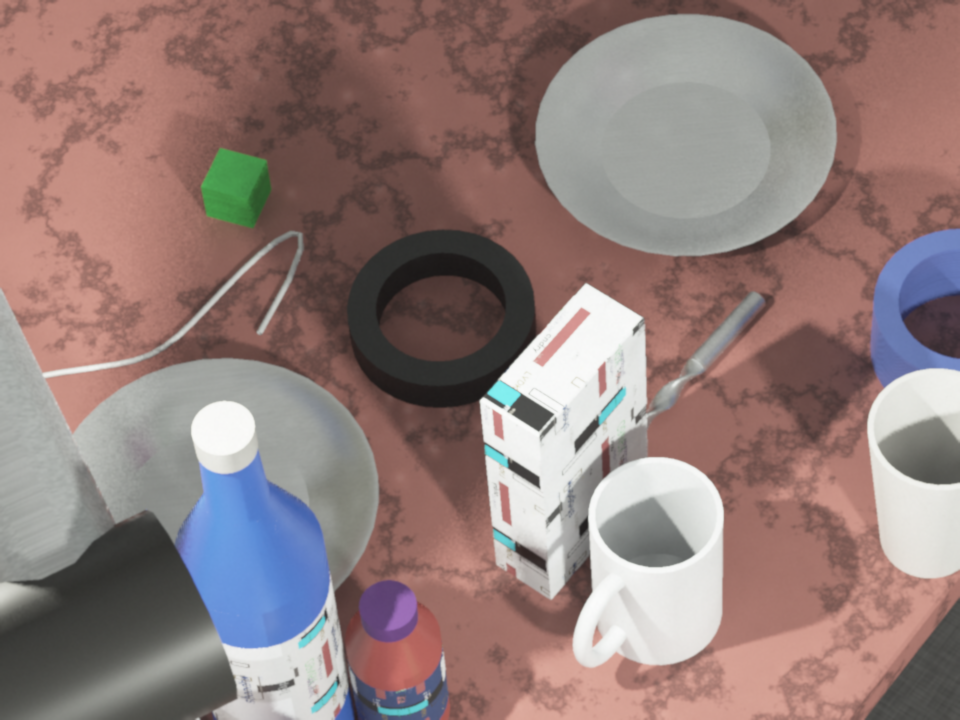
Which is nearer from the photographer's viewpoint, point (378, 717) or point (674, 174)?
point (378, 717)

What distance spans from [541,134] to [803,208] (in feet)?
0.542

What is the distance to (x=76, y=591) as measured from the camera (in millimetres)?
1217

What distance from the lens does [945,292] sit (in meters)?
2.062

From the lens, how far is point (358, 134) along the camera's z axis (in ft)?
7.062

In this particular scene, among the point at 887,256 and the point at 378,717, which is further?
the point at 887,256

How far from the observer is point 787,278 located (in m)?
2.078

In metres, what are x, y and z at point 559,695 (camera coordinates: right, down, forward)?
(0.044, 0.184, 1.936)

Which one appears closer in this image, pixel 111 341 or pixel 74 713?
pixel 74 713

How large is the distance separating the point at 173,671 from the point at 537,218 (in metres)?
0.925

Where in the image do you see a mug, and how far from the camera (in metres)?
(653, 534), 1.959 metres

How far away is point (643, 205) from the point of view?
6.914ft

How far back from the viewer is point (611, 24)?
7.181 ft

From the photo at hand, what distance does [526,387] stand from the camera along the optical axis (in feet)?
6.037

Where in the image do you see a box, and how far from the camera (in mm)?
[563, 435], 1852 mm

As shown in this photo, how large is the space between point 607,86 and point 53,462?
0.954 m

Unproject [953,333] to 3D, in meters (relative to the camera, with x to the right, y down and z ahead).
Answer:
(0.275, -0.015, 2.051)

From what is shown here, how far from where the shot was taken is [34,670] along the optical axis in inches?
47.43

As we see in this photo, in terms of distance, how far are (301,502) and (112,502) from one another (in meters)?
0.256
